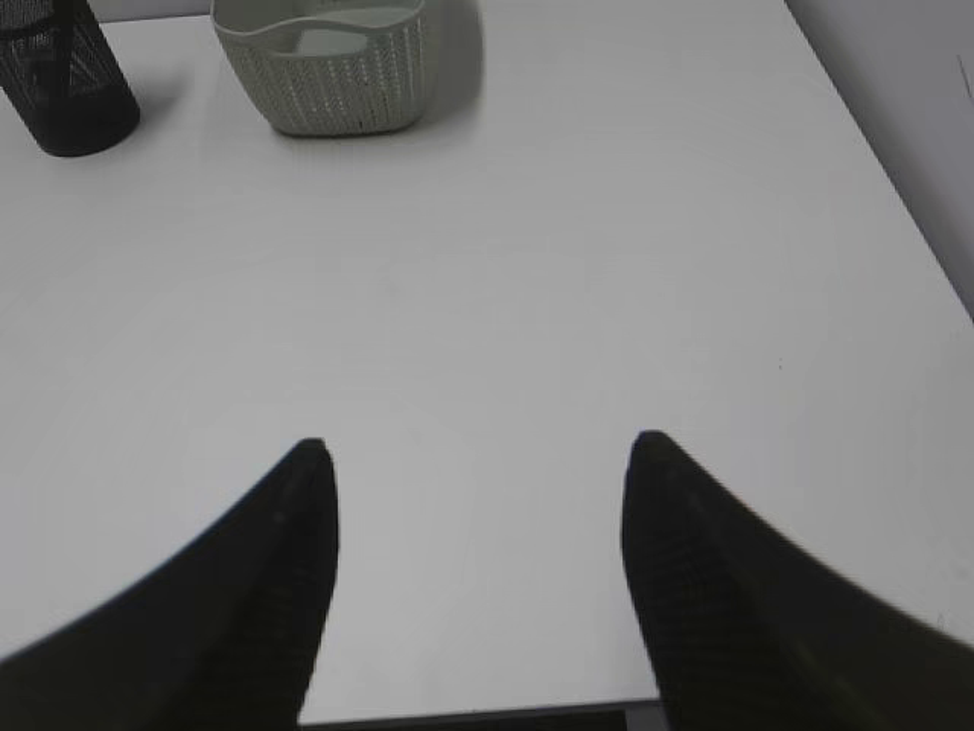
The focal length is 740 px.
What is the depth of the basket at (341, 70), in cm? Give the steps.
Actual span: about 13.4 cm
Edge pixels: (233, 68), (436, 68)
Span in pixels = 436 - 233 = 203 px
Depth = focal length * actual span / span in pixels = 740 * 13.4 / 203 = 48.8 cm
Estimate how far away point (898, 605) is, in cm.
32.2
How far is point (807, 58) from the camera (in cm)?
56.4
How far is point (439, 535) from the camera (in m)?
0.35
